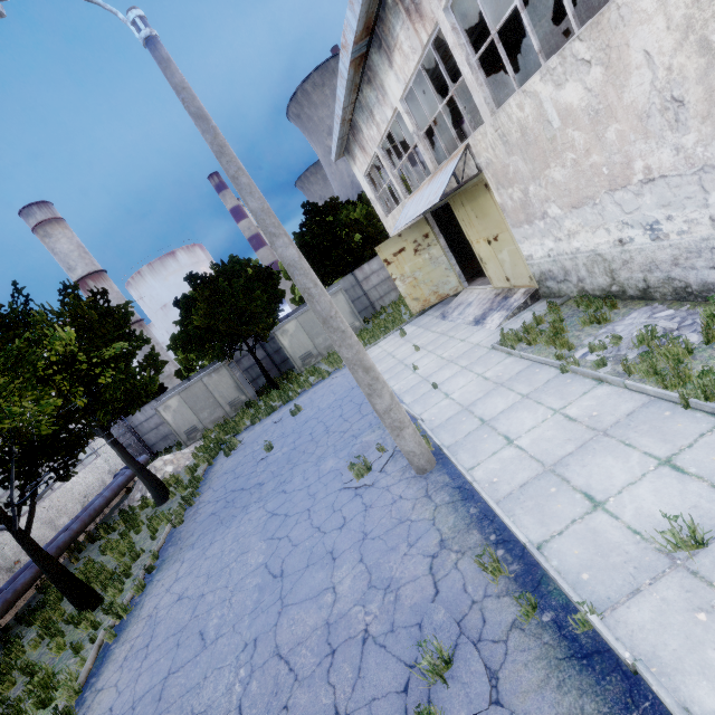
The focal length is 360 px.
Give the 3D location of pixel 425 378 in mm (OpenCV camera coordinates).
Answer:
(2149, 657, 11367)

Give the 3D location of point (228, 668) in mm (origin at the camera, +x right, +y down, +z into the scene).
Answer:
(-2026, 4885, 5613)

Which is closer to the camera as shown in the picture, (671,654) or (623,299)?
(671,654)

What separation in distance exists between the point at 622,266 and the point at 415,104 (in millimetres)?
18155

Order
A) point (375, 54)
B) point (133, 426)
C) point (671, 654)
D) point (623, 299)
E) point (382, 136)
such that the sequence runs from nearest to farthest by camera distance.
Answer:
point (671, 654)
point (623, 299)
point (375, 54)
point (382, 136)
point (133, 426)

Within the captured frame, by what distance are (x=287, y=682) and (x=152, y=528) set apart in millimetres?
10304

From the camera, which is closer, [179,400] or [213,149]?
[213,149]

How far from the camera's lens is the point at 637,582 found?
143 inches

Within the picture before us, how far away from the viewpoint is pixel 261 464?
12898 millimetres

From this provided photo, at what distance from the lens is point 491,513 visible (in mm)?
5387

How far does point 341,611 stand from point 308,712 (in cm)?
118

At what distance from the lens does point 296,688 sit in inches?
185

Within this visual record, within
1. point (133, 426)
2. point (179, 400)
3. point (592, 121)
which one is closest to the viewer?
point (592, 121)

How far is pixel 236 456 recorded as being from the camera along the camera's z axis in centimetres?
1559

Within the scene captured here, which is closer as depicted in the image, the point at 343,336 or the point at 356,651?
the point at 356,651

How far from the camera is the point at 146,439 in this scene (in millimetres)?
27000

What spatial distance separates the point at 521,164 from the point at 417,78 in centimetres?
1228

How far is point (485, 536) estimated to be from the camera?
5090mm

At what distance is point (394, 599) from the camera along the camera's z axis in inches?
198

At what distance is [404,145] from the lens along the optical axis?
21.4 m

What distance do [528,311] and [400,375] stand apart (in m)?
4.69

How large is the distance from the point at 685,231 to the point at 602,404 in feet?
11.8

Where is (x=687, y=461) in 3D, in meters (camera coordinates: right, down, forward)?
(4.07, 1.29, 4.41)
